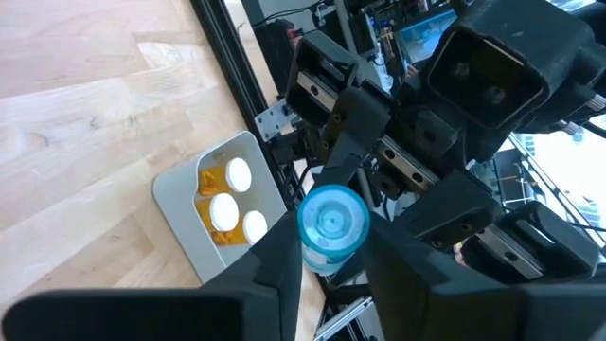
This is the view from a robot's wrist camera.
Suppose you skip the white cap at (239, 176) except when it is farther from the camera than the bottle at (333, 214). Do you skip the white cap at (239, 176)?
no
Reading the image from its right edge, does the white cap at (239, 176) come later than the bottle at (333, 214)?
yes
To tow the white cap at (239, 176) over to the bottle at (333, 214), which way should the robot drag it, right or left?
right
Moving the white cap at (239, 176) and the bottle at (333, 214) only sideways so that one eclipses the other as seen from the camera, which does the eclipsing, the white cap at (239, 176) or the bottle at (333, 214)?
the bottle
